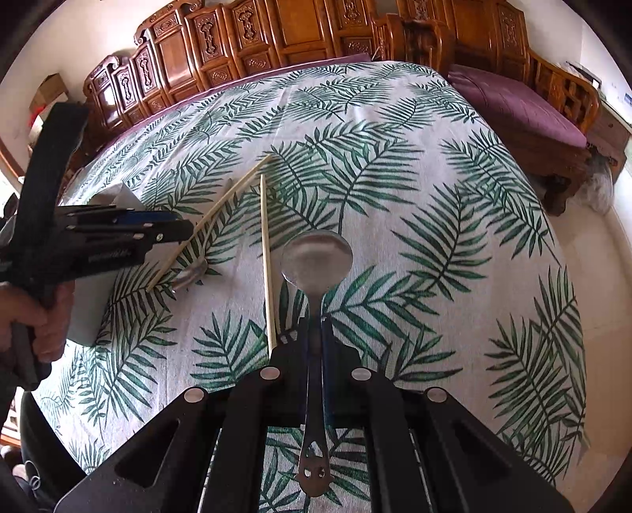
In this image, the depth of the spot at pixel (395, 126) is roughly 0.251 m.
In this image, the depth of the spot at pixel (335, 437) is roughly 0.117 m.
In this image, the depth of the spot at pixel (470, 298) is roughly 0.141 m.
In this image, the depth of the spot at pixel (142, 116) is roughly 1.058 m.
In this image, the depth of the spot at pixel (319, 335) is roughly 0.108 m.
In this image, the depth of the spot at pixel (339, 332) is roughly 0.150 m.
